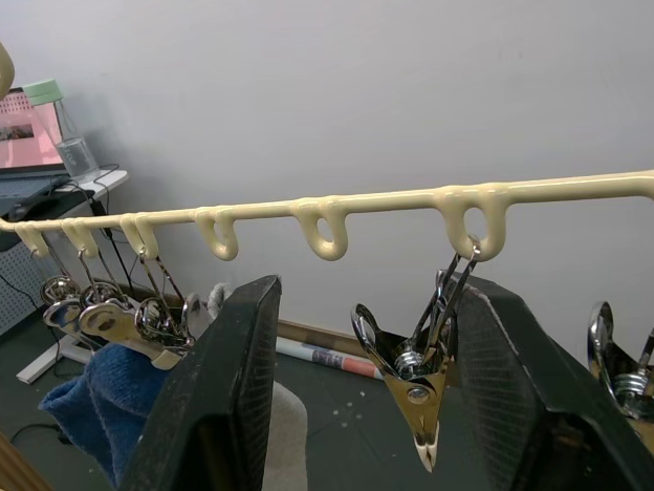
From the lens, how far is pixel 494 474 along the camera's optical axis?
0.074 m

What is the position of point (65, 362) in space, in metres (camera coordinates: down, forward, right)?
(0.371, 1.280, -0.831)

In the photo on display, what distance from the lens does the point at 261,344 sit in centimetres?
7.7

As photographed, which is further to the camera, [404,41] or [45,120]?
[45,120]

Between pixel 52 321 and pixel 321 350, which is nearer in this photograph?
pixel 52 321

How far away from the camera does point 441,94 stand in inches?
28.27

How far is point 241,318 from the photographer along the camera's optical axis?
0.078 meters

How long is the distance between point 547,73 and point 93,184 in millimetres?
984

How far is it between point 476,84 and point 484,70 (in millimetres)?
25

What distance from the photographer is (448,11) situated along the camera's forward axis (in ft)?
2.106

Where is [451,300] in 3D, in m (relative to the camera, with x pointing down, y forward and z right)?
(0.013, 0.098, 0.030)

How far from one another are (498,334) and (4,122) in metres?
1.343

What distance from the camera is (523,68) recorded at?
0.647 m

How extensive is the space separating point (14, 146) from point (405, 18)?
103.2cm

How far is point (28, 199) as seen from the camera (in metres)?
0.898

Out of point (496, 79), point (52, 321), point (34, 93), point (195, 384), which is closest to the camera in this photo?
point (195, 384)

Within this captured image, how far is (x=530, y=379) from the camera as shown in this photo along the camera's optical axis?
0.209ft

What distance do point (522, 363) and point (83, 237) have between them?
16.4 centimetres

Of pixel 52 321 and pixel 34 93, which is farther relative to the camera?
pixel 34 93

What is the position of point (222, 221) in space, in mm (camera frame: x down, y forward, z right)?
(-8, 133, -34)

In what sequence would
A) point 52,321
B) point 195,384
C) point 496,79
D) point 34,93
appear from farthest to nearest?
point 34,93, point 496,79, point 52,321, point 195,384

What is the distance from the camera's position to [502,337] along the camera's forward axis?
0.238 ft

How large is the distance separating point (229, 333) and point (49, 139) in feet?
3.980
